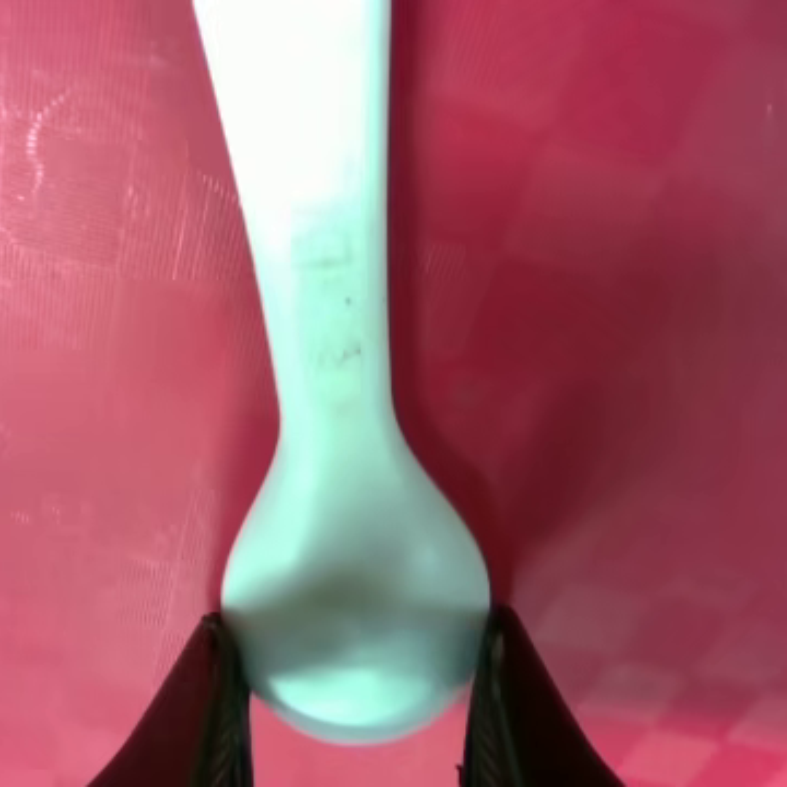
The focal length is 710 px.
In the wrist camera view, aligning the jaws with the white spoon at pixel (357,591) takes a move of 0.000 m right and 0.018 m up.
